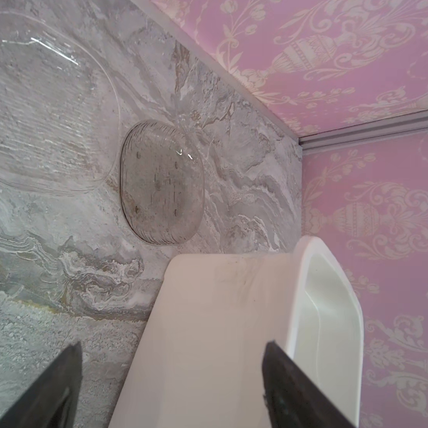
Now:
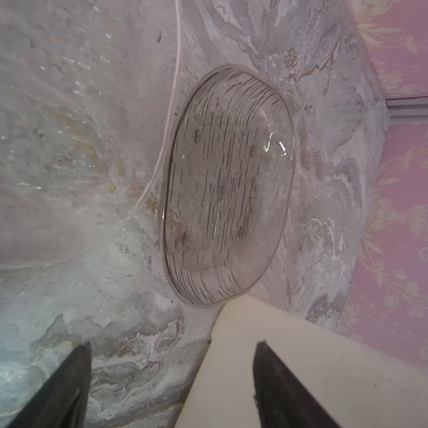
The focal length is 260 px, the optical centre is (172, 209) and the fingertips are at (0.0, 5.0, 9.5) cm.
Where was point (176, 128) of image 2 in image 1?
[121, 149]
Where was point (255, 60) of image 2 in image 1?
[170, 118]
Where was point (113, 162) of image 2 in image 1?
[94, 165]
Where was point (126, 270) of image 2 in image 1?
[104, 221]
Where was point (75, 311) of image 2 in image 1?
[78, 236]
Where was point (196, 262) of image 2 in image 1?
[147, 226]
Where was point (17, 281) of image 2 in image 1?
[53, 213]
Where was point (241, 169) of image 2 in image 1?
[170, 175]
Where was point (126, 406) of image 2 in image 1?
[109, 306]
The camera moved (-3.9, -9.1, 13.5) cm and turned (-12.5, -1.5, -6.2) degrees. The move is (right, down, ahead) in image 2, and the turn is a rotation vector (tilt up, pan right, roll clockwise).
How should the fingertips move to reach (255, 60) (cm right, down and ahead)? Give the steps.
Match in image 1: (170, 118)
Lens distortion: small
With the camera's turn undone = (170, 118) rotated by (12.5, 1.5, 6.2) degrees = (191, 49)
Shift in x = 191 − 255 = -64 px
Pixels from centre = 191 − 172 = 19 px
Depth = (focal length × move right − pixels from centre × move ahead) / shift = (260 × (-3.9) − 19 × 13.5) / (-64) = (-1014 − 256.5) / (-64) = -1270.5 / (-64) = 19.9 cm
Right of the camera ≈ 6.3 cm
Down from the camera ≈ -10.7 cm
From the fingertips = (right, down, depth) − fingertips = (6.3, -10.7, 19.9) − (0.0, 5.0, 9.5) = (6.3, -15.7, 10.4) cm
If I closed now, would that point be between the fingertips? no
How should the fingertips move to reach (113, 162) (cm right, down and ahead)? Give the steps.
Match in image 1: (94, 165)
Lens distortion: small
With the camera's turn undone = (94, 165) rotated by (12.5, 1.5, 6.2) degrees = (105, 96)
Shift in y = 96 − 162 = -66 px
Pixels from centre = 96 − 209 = -113 px
Depth = (focal length × move down − pixels from centre × move ahead) / shift = (260 × (-9.1) − (-113) × 13.5) / (-66) = (-2366 − (-1525.5)) / (-66) = -840.5 / (-66) = 12.7 cm
Right of the camera = (x − centre x) × depth / focal length = (113 − 172) × 12.7 / 260 = -2.9 cm
Down from the camera = (y − centre y) × depth / focal length = (162 − 209) × 12.7 / 260 = -2.3 cm
From the fingertips = (right, down, depth) − fingertips = (-2.9, -2.3, 12.7) − (0.0, 5.0, 9.5) = (-2.9, -7.3, 3.2) cm
If I closed now, would that point be between the fingertips? no
